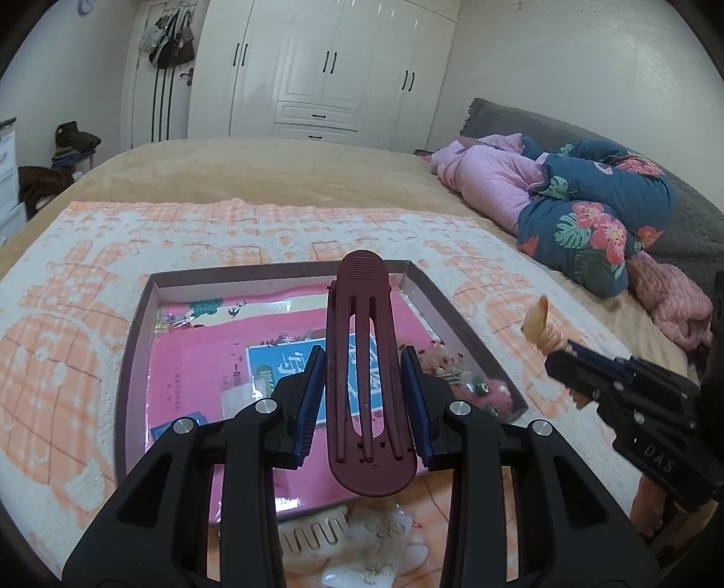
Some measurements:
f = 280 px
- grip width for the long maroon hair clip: 3 centimeters
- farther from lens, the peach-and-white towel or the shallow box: the peach-and-white towel
